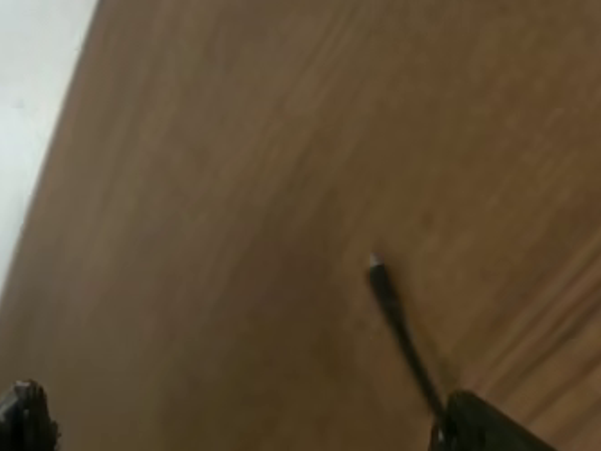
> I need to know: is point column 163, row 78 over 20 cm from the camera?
Yes.
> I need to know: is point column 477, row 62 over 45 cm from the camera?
No.
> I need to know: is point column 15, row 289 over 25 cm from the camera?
Yes.
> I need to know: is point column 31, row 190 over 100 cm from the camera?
No.
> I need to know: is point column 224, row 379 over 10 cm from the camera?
Yes.
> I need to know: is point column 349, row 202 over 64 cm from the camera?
No.
